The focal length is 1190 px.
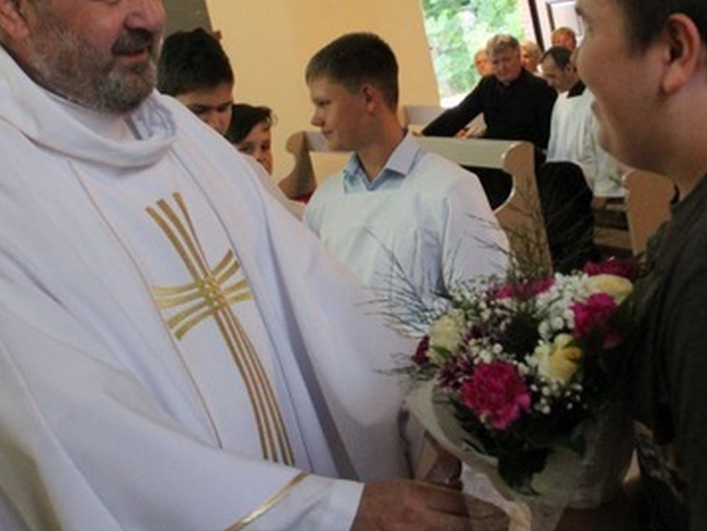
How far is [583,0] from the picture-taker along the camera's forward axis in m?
1.23

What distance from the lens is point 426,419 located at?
1.54 metres

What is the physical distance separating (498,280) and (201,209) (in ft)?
2.41

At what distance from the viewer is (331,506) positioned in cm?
175

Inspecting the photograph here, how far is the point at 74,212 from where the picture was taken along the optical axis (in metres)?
1.94

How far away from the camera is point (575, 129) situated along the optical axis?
7592 millimetres

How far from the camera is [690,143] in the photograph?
3.93 feet

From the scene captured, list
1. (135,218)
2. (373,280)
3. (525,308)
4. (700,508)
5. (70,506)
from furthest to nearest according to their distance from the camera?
(373,280) → (135,218) → (70,506) → (525,308) → (700,508)

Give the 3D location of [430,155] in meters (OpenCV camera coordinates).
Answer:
(0.23, -0.32, 3.47)

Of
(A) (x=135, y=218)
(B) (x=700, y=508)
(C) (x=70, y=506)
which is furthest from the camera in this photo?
(A) (x=135, y=218)

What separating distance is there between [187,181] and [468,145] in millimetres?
4332

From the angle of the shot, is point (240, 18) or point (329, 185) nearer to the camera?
point (329, 185)

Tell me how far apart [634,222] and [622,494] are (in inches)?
172

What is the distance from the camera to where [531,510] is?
4.43 feet

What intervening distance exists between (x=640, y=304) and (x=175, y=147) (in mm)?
1169

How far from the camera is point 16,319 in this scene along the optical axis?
1747 mm

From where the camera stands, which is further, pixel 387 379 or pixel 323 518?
pixel 387 379

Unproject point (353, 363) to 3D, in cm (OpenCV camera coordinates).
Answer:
(0, 18, 217)

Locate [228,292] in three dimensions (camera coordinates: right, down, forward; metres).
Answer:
(-0.22, 0.05, 2.12)

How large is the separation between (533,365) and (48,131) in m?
1.04

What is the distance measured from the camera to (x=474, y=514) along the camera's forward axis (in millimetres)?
1641

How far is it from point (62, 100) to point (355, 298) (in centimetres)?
63

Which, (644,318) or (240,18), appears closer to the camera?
(644,318)
